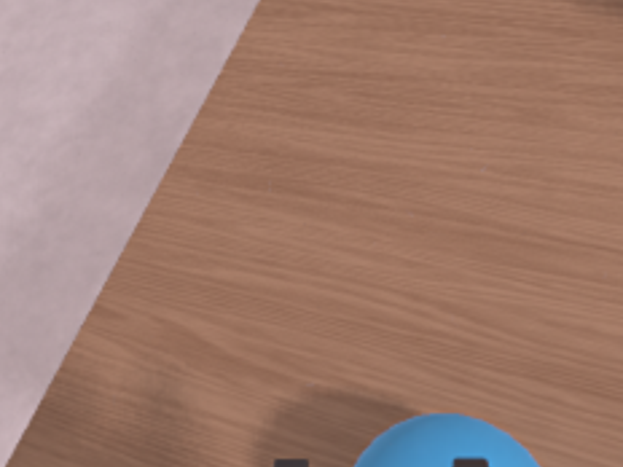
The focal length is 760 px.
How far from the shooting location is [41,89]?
5.264ft

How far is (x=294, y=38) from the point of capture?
1.344 feet

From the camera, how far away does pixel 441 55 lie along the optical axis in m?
0.38

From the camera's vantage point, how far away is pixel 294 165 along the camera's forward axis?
0.36m

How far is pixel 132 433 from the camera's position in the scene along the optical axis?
317 mm

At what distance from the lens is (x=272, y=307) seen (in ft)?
1.08

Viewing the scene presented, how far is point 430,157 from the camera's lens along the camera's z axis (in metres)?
0.34
